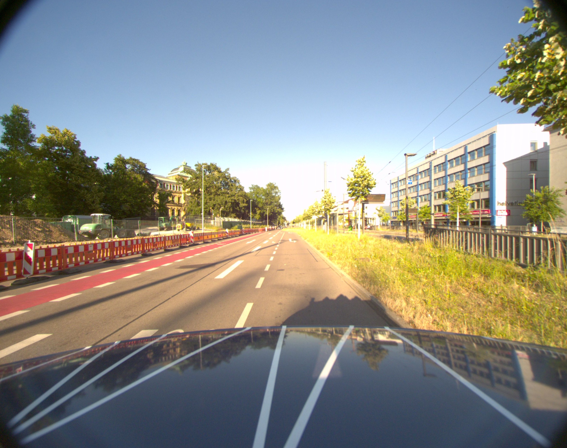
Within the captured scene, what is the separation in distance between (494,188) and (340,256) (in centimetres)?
4477

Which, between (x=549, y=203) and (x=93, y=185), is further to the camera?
(x=93, y=185)

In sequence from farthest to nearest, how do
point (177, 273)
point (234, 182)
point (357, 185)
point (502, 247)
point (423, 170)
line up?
point (234, 182) → point (423, 170) → point (357, 185) → point (177, 273) → point (502, 247)

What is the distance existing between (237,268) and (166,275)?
252 centimetres

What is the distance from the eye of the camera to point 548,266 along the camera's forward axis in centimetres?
383

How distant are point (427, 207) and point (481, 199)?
973 cm

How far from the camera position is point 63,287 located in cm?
621

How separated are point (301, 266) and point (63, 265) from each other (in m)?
9.21

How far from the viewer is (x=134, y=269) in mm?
8688

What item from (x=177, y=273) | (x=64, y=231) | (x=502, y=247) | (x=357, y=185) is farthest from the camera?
(x=64, y=231)

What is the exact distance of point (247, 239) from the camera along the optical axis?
24.1m

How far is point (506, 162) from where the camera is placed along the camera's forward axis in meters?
35.7

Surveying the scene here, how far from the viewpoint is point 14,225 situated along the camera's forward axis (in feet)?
46.6

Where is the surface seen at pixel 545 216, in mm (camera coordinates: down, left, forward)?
(-1198, -32681, 24946)

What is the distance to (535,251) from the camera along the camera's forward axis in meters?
4.71

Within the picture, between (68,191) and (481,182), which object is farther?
(481,182)

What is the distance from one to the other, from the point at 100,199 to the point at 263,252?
4016cm

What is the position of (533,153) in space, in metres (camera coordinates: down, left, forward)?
(-13.01, -44.36, 35.45)

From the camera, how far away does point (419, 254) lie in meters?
7.77

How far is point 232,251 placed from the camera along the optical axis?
1372cm

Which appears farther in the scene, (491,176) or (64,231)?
(491,176)

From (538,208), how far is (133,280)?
43.2 meters

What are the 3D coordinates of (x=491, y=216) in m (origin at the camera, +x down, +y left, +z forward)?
(-1.69, -37.74, 36.26)
